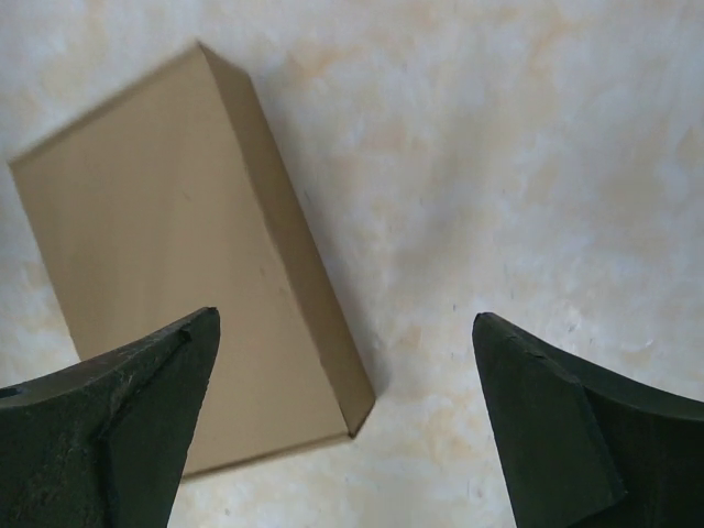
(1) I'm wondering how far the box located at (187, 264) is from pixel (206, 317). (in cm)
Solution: 14.8
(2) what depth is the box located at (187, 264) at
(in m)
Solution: 0.276
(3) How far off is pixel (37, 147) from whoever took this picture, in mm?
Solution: 310
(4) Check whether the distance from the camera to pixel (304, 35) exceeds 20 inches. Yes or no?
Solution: No
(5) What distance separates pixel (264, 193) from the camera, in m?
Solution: 0.274
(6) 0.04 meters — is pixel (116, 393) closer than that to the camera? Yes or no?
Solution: No
